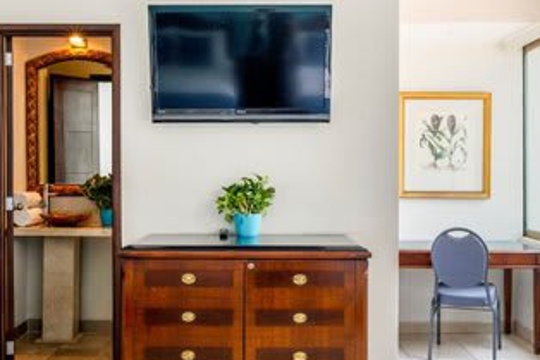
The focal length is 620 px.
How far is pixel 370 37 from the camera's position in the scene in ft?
12.3

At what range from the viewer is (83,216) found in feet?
15.7

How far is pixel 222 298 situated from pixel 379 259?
3.62 ft

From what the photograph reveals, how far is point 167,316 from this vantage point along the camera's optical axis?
3107mm

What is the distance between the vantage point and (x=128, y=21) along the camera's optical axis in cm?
377

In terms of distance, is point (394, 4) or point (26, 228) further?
point (26, 228)

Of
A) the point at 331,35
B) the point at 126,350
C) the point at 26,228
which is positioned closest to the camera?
the point at 126,350

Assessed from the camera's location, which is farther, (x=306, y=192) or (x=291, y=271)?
(x=306, y=192)

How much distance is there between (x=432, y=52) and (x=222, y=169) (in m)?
2.35

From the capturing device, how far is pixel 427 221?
17.0 feet

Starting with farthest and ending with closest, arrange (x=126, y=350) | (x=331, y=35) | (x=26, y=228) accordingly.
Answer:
(x=26, y=228) → (x=331, y=35) → (x=126, y=350)

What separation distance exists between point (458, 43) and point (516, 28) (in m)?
0.48

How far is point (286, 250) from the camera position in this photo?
3115 mm

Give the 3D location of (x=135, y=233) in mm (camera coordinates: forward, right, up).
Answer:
(3773, -812, -321)

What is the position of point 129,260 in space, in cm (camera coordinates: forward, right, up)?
(310, -69, -40)

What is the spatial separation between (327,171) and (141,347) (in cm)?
148

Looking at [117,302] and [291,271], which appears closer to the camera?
[291,271]

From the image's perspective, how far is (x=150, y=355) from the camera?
10.2 ft

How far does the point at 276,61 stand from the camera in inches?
144

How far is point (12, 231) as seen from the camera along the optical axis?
153 inches

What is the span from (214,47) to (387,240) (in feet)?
5.06

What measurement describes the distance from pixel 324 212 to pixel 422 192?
5.50ft

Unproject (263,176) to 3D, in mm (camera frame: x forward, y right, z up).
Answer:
(3764, -36, 21)
